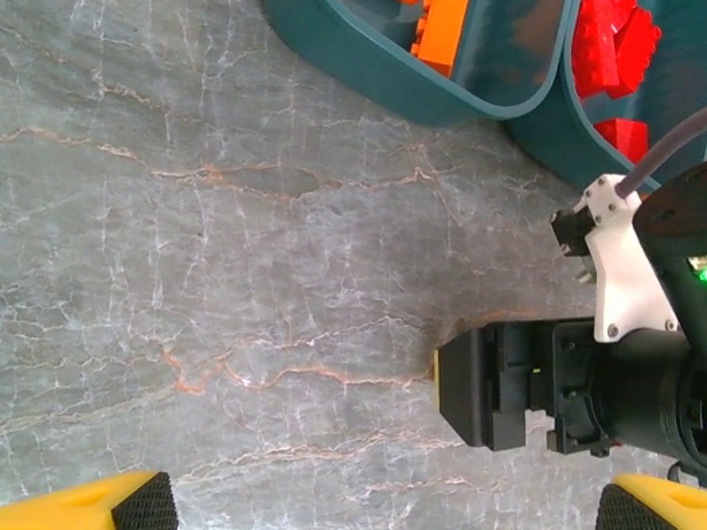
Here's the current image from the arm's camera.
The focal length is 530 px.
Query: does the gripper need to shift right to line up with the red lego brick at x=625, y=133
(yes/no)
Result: Yes
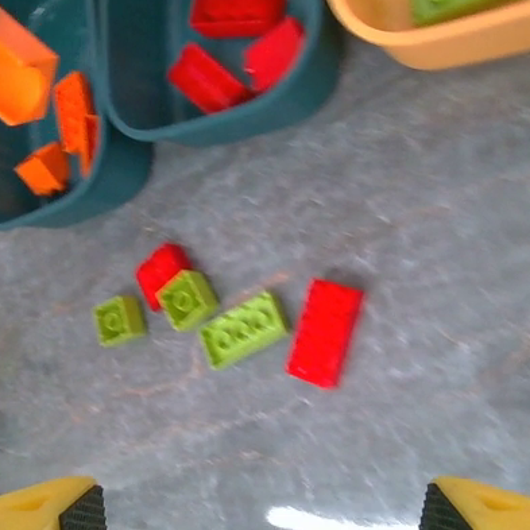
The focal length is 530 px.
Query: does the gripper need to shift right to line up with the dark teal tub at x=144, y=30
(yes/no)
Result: No
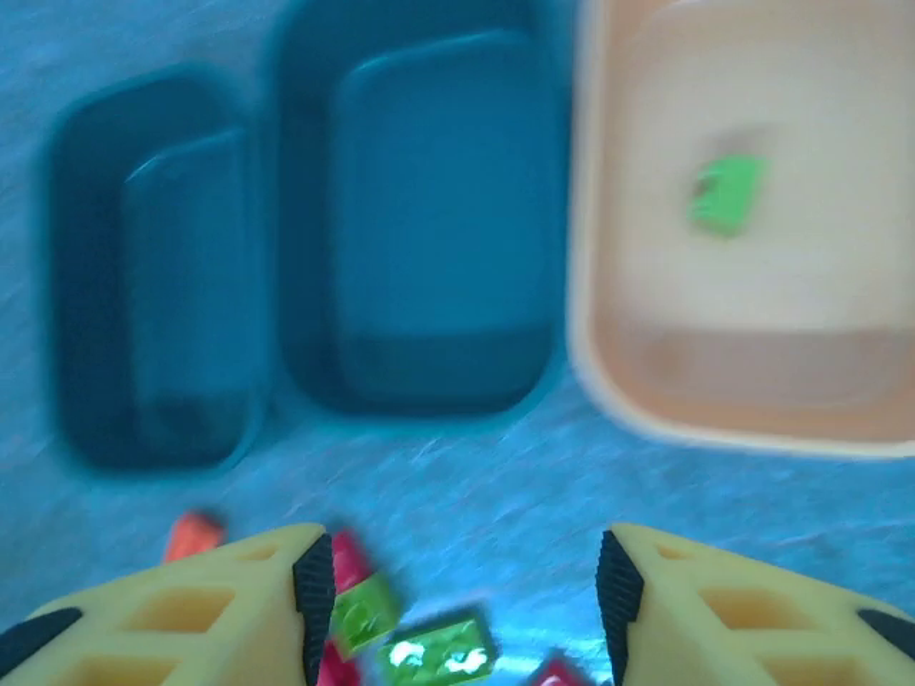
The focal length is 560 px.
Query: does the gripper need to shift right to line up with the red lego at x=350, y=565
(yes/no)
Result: No
